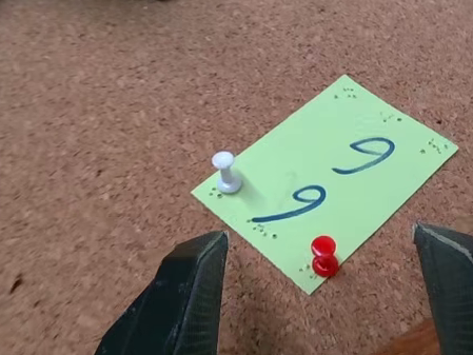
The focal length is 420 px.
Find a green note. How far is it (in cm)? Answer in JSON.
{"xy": [329, 180], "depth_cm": 14.0}
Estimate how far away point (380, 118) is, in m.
0.154
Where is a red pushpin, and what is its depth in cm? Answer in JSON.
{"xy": [322, 255], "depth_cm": 12.2}
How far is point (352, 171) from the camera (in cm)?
14.2
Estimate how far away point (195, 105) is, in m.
0.156
